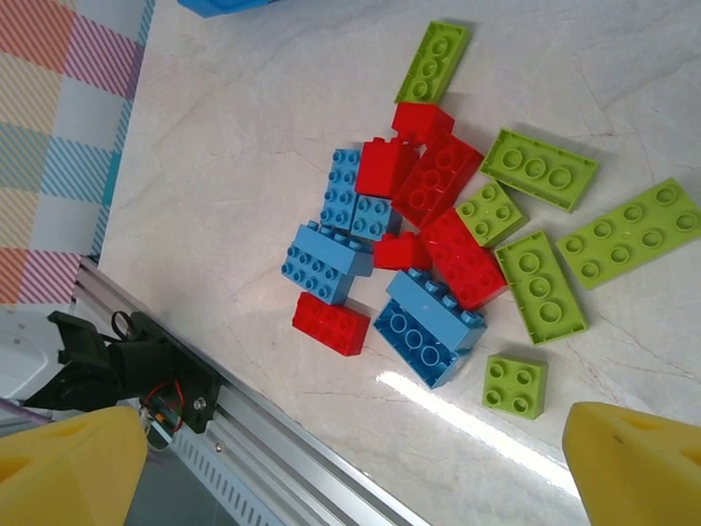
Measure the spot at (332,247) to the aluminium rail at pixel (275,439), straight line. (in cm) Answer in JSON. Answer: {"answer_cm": 19.6}
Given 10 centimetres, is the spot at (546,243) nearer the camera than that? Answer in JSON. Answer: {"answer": false}
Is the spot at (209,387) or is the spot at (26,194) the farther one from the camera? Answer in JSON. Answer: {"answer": "spot at (26,194)"}
